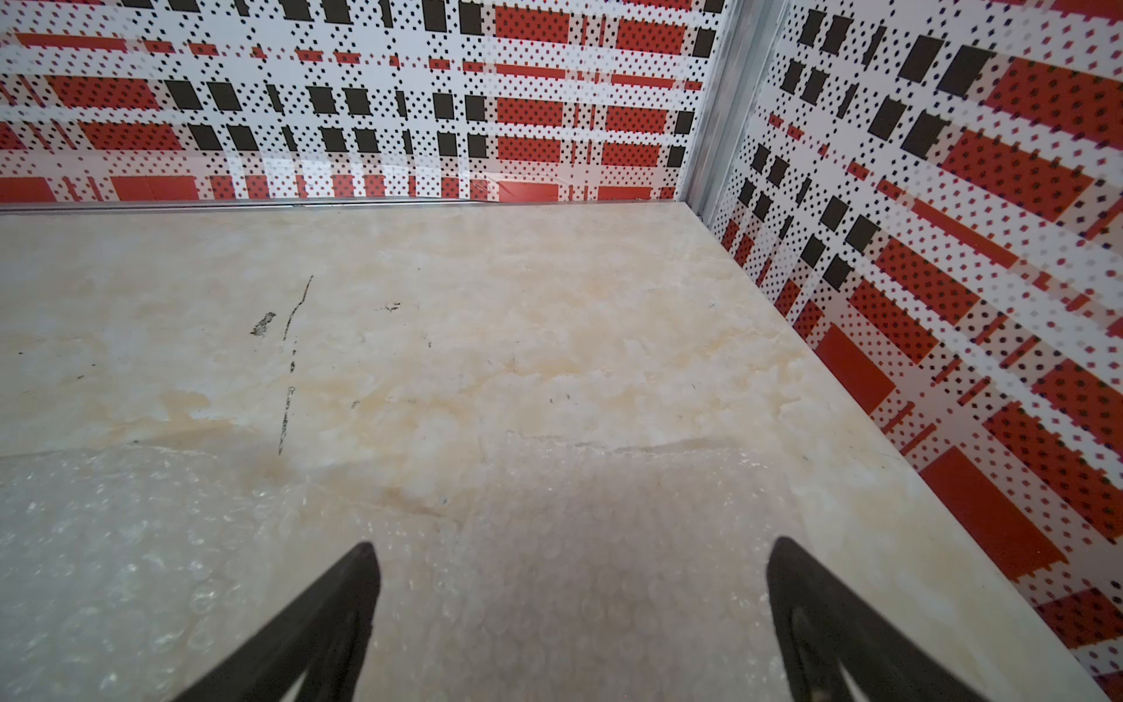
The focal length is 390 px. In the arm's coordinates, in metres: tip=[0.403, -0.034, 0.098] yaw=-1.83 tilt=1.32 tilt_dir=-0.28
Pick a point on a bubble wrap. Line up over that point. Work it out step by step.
Bubble wrap: pixel (579, 588)
Spot straight below the gripper: (542, 668)
Error right in the image ≈ 0.015 m
Error up in the image ≈ 0.027 m
Image right, in the arm's axes = (cos(yaw), sin(yaw)) = (cos(-1.83), sin(-1.83)) = (-0.256, -0.967)
Image up, in the arm's axes = (-sin(yaw), cos(yaw)) = (0.967, -0.256)
Move = error right × image right + error up × image up = 0.015 × (-0.256, -0.967) + 0.027 × (0.967, -0.256) = (0.022, -0.021) m
Target = tip + move = (0.403, -0.034) + (0.022, -0.021) = (0.425, -0.055) m
Length of the move = √(0.022² + (-0.021)²) = 0.030 m
Lined up to begin with (within 0.02 m)? 0.030 ≥ 0.02, so no
